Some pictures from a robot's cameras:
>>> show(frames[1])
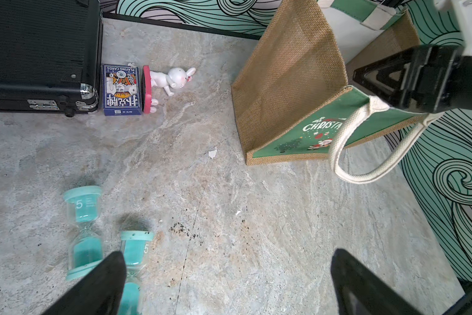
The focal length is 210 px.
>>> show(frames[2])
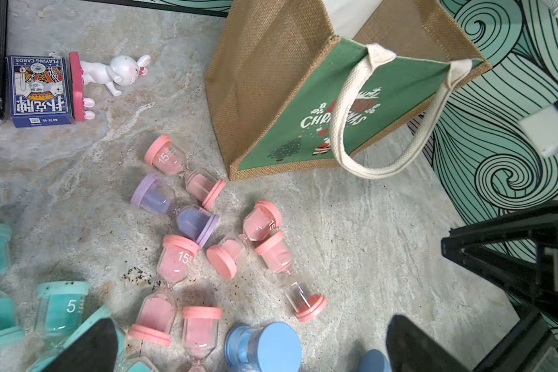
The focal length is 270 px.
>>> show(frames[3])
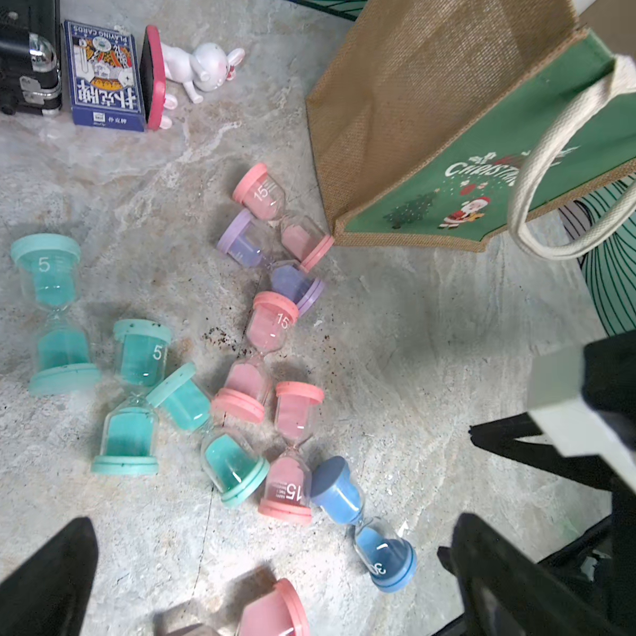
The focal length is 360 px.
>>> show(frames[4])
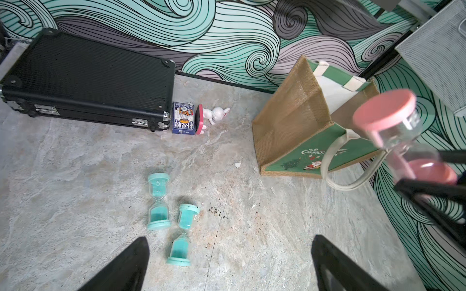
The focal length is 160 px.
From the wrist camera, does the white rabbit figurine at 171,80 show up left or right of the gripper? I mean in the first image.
Left
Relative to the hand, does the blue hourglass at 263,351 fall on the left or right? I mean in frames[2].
Right
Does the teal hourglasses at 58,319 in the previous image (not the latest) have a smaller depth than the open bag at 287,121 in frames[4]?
Yes
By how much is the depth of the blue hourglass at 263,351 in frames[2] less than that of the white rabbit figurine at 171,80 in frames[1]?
5.8in
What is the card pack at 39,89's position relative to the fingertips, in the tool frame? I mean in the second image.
Left: 10.2in, up: 0.9in, forward: 10.9in
